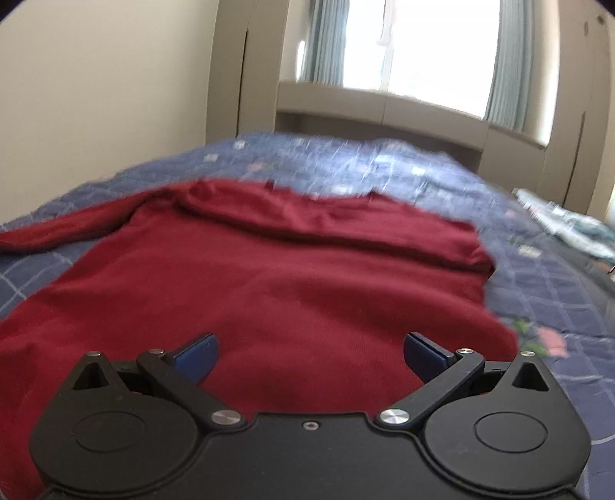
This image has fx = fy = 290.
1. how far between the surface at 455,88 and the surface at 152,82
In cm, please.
212.6 centimeters
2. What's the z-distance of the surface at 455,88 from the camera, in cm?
174.6 centimeters
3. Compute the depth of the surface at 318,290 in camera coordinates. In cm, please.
20.9 centimeters
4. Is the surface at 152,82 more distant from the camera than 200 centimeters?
no
